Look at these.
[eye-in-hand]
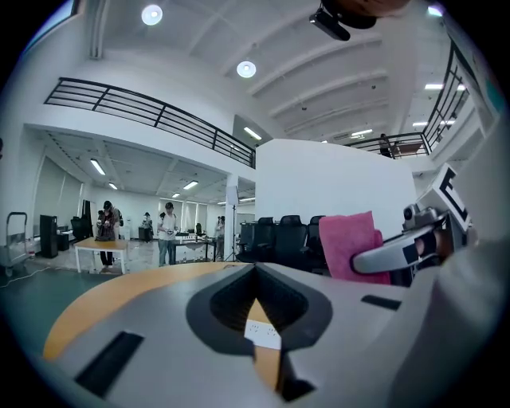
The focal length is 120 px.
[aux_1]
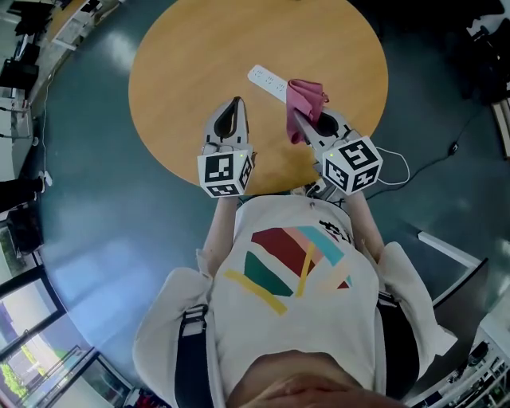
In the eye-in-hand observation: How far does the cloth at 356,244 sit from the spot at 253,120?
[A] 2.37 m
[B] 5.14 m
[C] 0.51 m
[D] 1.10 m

B

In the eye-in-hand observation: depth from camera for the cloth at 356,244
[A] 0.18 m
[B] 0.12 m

B

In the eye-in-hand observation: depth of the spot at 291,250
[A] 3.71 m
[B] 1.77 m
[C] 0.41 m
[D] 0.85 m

B

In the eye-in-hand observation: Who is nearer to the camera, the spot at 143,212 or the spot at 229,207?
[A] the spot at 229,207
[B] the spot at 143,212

A

